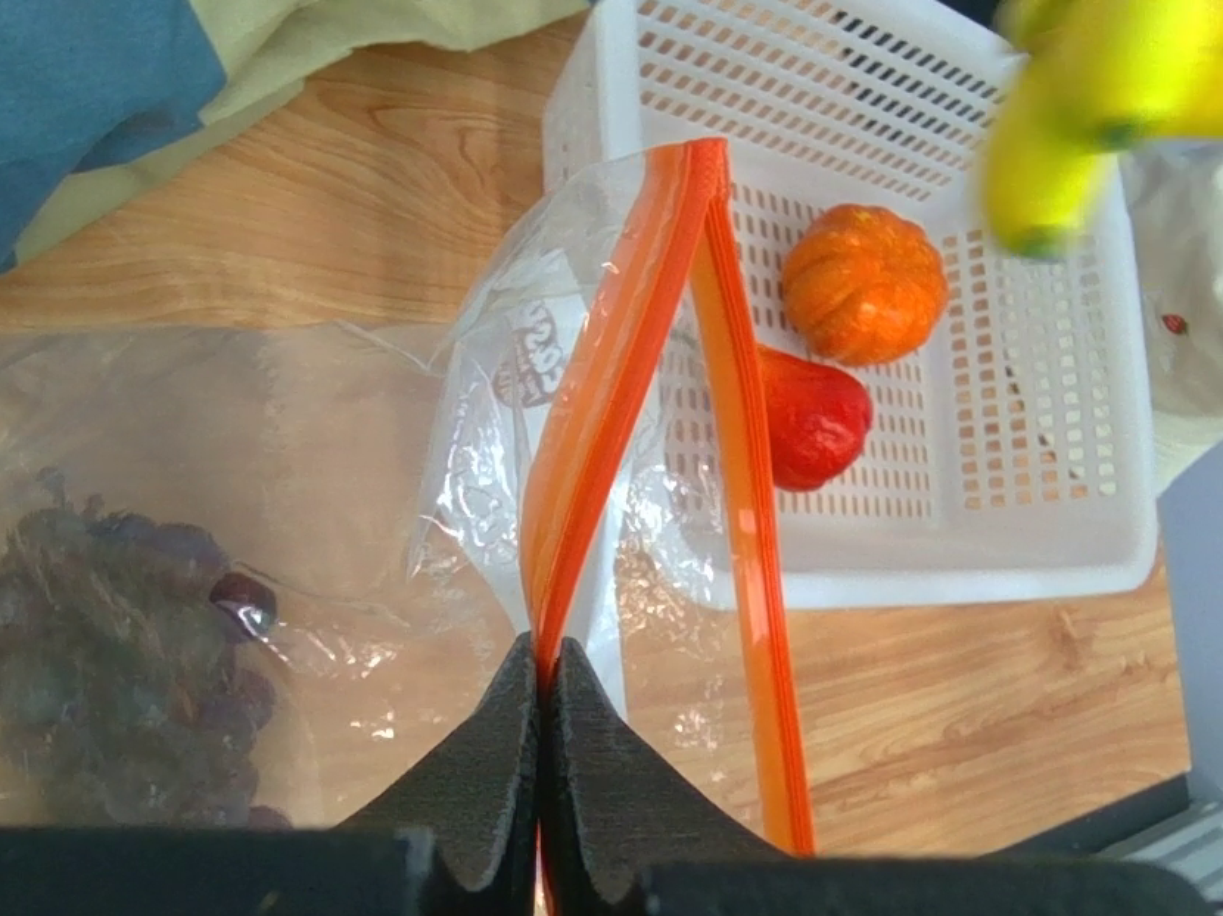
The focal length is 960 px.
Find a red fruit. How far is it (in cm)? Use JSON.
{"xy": [817, 399], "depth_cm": 41.2}
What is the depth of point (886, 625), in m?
0.528
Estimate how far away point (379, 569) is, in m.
0.345
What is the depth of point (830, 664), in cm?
49.8
